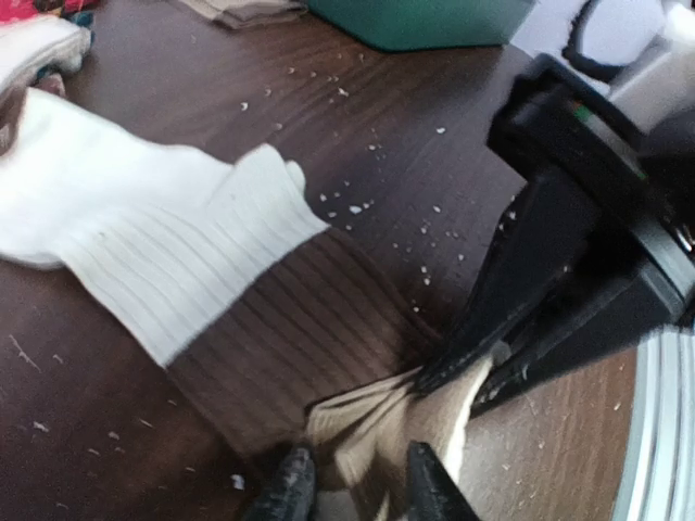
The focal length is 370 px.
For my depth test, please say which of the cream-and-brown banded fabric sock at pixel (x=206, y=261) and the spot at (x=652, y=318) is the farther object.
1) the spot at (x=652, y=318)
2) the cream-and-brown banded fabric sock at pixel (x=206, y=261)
2) the cream-and-brown banded fabric sock at pixel (x=206, y=261)
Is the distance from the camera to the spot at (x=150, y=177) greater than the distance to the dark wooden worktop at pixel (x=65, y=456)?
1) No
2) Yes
2) Yes
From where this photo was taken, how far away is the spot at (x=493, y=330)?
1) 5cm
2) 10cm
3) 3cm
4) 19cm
2) 10cm
